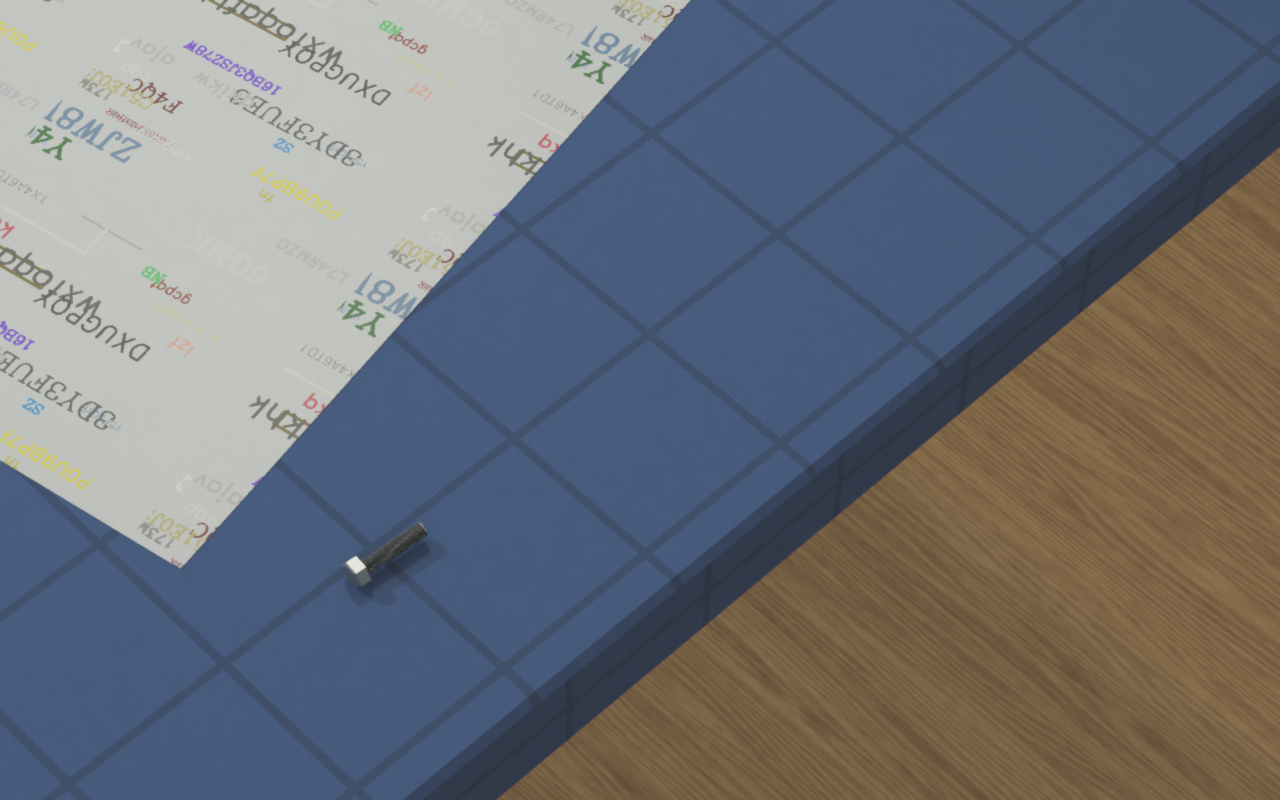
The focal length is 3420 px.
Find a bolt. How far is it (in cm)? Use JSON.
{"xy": [382, 555], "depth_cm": 75.6}
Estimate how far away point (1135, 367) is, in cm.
187.3
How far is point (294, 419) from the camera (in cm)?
78.2
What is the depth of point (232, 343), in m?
0.80
